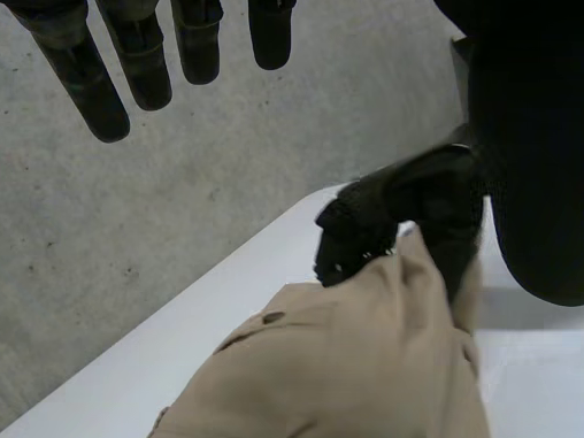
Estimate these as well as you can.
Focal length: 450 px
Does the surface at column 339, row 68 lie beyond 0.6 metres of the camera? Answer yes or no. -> Yes.
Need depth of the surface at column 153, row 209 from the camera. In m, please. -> Roughly 0.721 metres.
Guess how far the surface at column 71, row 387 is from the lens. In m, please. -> Around 0.561 metres.
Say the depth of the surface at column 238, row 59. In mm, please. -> Maybe 894 millimetres.
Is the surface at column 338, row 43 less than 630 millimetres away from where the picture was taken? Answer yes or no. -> No.
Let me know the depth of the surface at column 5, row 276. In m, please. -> Looks like 0.561 metres.
